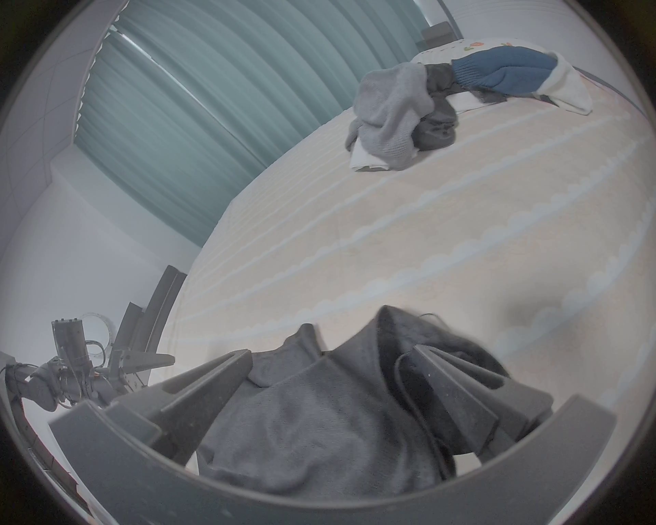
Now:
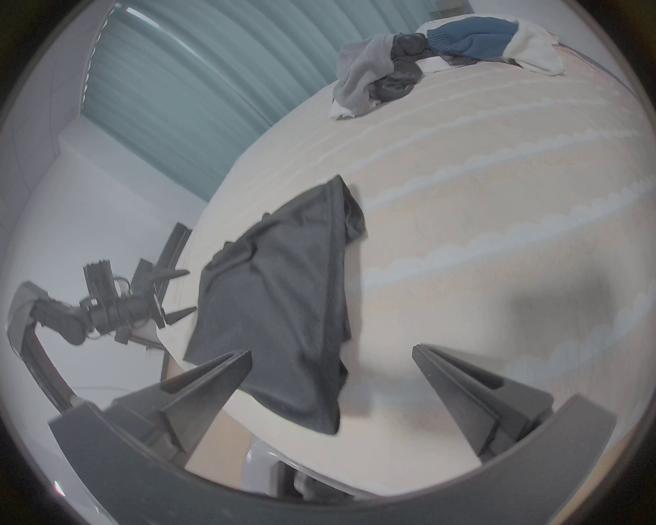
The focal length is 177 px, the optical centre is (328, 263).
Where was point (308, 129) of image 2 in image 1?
[318, 180]
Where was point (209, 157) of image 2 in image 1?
[201, 199]
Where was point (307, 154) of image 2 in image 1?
[330, 220]
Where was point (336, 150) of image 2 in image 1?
[381, 224]
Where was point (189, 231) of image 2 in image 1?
[181, 276]
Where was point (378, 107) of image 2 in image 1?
[420, 158]
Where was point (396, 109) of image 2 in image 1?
[453, 165]
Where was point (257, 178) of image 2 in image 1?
[257, 240]
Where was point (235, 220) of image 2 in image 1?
[234, 301]
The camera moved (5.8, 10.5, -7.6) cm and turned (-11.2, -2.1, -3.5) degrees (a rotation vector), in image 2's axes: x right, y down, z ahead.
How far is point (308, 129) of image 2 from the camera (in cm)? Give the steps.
In image 1: (318, 180)
Lens distortion: too large to triangulate
Depth by eye ≈ 41.4 cm
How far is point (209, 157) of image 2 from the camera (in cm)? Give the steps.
In image 1: (201, 199)
Lens distortion: too large to triangulate
Depth by eye ≈ 153.2 cm
